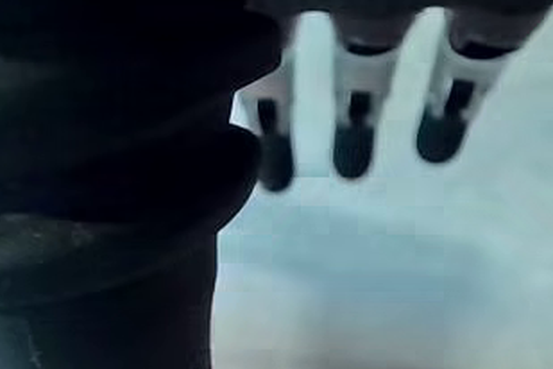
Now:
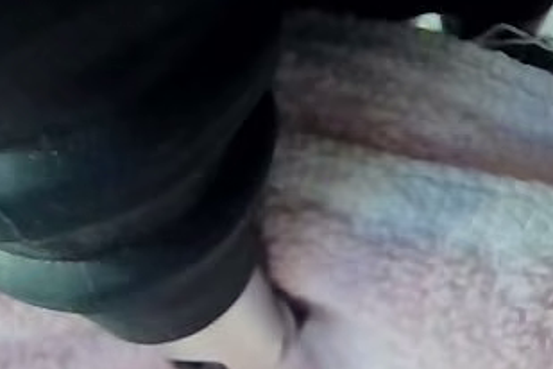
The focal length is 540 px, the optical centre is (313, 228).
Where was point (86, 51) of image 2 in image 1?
on the gripper
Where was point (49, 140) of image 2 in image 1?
on the gripper
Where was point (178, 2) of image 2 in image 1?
on the gripper
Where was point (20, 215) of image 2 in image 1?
on the gripper
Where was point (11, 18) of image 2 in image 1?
on the gripper
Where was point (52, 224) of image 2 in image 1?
on the gripper
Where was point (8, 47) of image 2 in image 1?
on the gripper
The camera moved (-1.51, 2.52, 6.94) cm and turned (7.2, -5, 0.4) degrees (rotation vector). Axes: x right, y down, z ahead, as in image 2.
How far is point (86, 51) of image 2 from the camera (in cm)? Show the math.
In image 1: it moves with the camera, so can't triangulate
Estimated depth ≈ 5.0 cm
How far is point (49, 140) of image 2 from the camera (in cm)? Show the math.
In image 1: it moves with the camera, so can't triangulate
Estimated depth ≈ 5.5 cm
